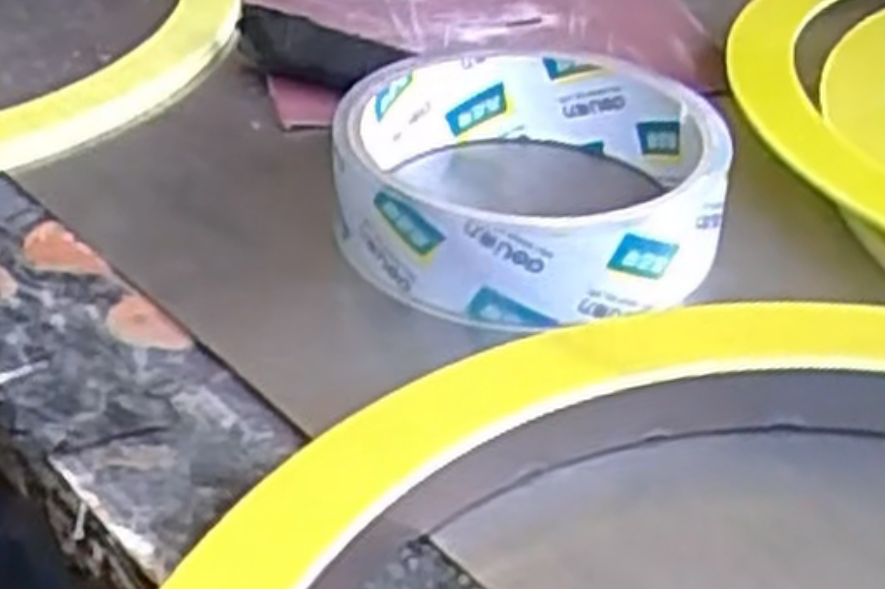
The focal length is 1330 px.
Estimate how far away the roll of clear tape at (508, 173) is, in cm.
30.2
